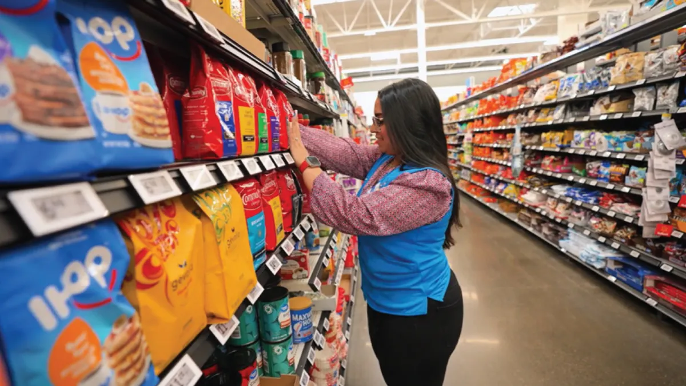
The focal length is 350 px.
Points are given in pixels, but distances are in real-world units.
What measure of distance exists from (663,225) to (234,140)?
3427mm

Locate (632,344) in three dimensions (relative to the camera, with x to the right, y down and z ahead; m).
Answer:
(2.14, 1.12, 2.61)

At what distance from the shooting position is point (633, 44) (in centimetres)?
338

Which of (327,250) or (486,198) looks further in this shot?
(486,198)

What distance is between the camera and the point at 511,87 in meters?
6.41

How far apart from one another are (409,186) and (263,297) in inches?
28.7

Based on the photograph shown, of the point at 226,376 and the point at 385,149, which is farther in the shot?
the point at 385,149

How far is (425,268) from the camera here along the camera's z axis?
1409mm

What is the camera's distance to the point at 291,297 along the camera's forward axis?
1.79 metres

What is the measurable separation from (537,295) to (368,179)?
282 cm

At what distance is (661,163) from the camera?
277 cm

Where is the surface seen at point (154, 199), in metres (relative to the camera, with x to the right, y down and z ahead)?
(-0.32, 0.01, 0.59)

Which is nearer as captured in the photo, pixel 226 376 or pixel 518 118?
pixel 226 376

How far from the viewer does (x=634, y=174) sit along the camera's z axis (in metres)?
3.16

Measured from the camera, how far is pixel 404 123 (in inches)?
53.0

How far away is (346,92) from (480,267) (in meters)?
2.76

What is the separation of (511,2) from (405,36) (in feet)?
13.1

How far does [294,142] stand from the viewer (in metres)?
1.41

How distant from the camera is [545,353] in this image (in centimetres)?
258

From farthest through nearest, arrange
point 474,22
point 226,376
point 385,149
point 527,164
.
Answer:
point 474,22
point 527,164
point 385,149
point 226,376

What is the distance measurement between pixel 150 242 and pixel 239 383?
26.1 inches

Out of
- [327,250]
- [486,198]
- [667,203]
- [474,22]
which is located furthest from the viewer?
[474,22]

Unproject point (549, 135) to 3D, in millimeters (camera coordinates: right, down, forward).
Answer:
(2715, -761, 4648)
